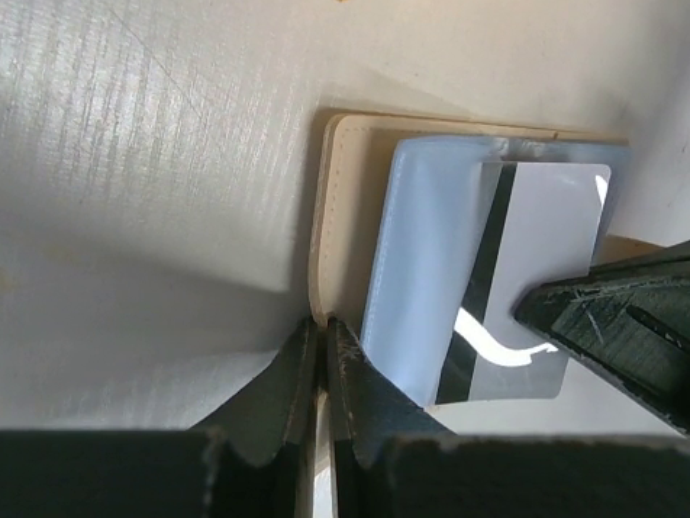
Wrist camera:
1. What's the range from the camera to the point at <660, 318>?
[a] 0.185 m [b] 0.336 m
a
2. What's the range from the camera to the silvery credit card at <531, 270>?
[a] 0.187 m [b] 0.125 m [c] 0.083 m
a
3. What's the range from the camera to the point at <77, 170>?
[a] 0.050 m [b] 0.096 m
b
